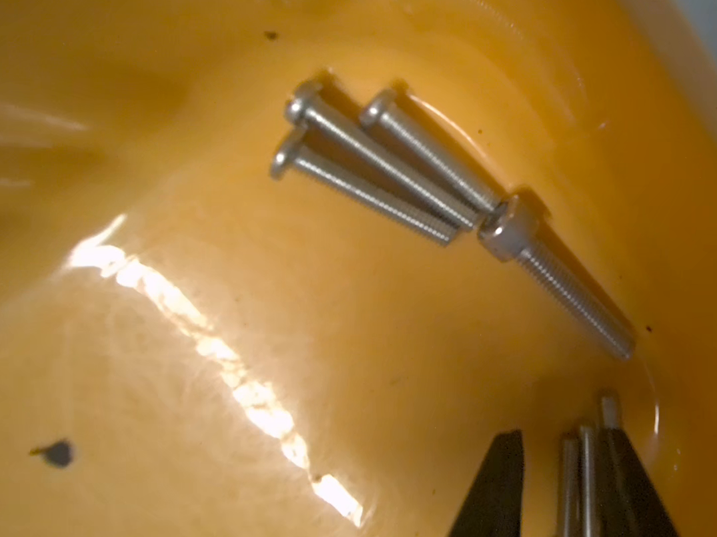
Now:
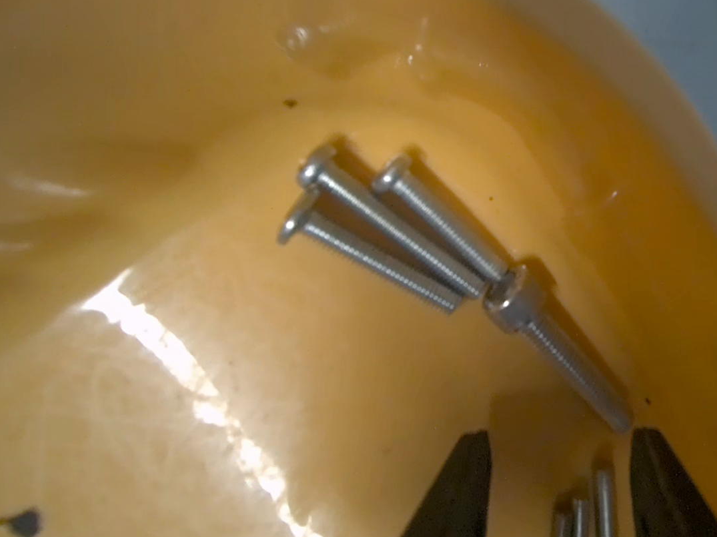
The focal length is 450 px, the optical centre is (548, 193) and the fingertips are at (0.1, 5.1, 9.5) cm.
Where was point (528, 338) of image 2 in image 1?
[524, 266]
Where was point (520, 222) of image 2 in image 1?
[511, 153]
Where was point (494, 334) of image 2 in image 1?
[490, 263]
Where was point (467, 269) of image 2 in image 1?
[460, 201]
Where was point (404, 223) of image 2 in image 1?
[393, 156]
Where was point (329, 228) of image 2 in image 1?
[320, 162]
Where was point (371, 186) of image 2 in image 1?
[358, 120]
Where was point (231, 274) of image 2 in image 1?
[230, 213]
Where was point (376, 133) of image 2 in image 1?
[361, 67]
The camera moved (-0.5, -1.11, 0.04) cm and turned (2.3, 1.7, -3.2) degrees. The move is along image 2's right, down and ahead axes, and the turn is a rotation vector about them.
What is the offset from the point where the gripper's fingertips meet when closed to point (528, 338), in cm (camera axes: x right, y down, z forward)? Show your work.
Same point in image 1: (524, 266)
Lens distortion: small, but non-square pixels can throw off triangulation
Estimated depth ≈ 10.6 cm
Right of the camera ≈ -0.5 cm
Down from the camera ≈ 3.2 cm
Offset = (right, down, depth) - fingertips = (-0.5, 3.2, 10.6) - (0.1, 5.1, 9.5) = (-0.6, -1.9, 1.1) cm
If I closed now, would that point be between the fingertips? no
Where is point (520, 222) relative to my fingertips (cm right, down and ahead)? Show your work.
Same point in image 1: (511, 153)
Lens distortion: small
Without the rotation = (511, 153) rotated by (-2.3, -1.7, 3.2) degrees = (499, 169)
Disparity in y = 169 - 222 = -53 px
Pixels from centre = 169 - 193 = -24 px
Depth = (focal length × move down - pixels from centre × move ahead) / disparity = (450 × (-1.11) - (-24) × 0.04) / (-53) = (-499.5 - (-0.96)) / (-53) = -498.54 / (-53) = 9.4 cm
Right of the camera = (x - centre x) × depth / focal length = (520 - 548) × 9.4 / 450 = -0.6 cm
Down from the camera = (y - centre y) × depth / focal length = (222 - 193) × 9.4 / 450 = 0.6 cm
Offset = (right, down, depth) - fingertips = (-0.6, 0.6, 9.4) - (0.1, 5.1, 9.5) = (-0.7, -4.5, -0.1) cm
If I closed now, would that point be between the fingertips? no
